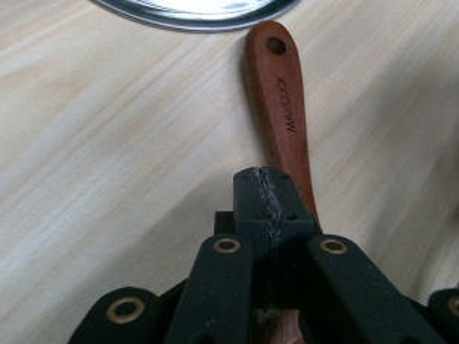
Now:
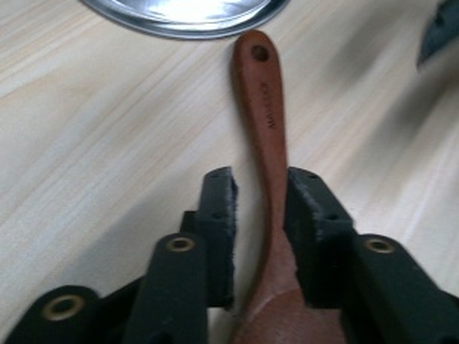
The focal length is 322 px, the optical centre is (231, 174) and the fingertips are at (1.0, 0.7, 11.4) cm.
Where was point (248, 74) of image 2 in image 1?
[263, 69]
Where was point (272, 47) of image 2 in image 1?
[289, 40]
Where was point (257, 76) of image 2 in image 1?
[273, 70]
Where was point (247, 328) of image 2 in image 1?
out of view
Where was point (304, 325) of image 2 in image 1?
out of view
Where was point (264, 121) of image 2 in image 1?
[282, 123]
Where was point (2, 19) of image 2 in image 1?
out of view
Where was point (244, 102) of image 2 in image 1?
[257, 101]
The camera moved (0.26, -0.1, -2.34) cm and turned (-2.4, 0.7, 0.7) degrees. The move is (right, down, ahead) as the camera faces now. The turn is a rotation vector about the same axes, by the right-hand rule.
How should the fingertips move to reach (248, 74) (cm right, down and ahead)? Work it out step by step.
Same point in image 1: (263, 69)
Lens distortion: small
Corrected for the turn = (263, 69) rotated by (2.4, -0.7, -0.7) degrees = (258, 54)
Shift in y = 54 − 74 = -20 px
Pixels from centre = 54 − 174 = -120 px
Depth = (focal length × move down − pixels from centre × move ahead) / shift = (322 × (-0.1) − (-120) × (-2.34)) / (-20) = (-32.2 − 280.8) / (-20) = -313 / (-20) = 15.7 cm
Right of the camera = (x − centre x) × depth / focal length = (248 − 231) × 15.7 / 322 = 0.8 cm
Down from the camera = (y − centre y) × depth / focal length = (74 − 174) × 15.7 / 322 = -4.9 cm
From the fingertips = (right, down, depth) − fingertips = (0.8, -4.9, 15.7) − (1.0, 0.7, 11.4) = (-0.2, -5.6, 4.3) cm
Is that point where the fingertips would close? no
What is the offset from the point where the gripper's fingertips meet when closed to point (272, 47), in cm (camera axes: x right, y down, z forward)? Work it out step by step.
Same point in image 1: (289, 40)
Lens distortion: small
Corrected for the turn = (289, 40) rotated by (2.4, -0.7, -0.7) degrees = (284, 23)
Shift in y = 23 − 47 = -24 px
Pixels from centre = 23 − 174 = -151 px
Depth = (focal length × move down − pixels from centre × move ahead) / shift = (322 × (-0.1) − (-151) × (-2.34)) / (-24) = (-32.2 − 353.34) / (-24) = -385.54 / (-24) = 16.1 cm
Right of the camera = (x − centre x) × depth / focal length = (272 − 231) × 16.1 / 322 = 2.1 cm
Down from the camera = (y − centre y) × depth / focal length = (47 − 174) × 16.1 / 322 = -6.4 cm
From the fingertips = (right, down, depth) − fingertips = (2.1, -6.4, 16.1) − (1.0, 0.7, 11.4) = (1.1, -7.1, 4.7) cm
Is that point where the fingertips would close? no
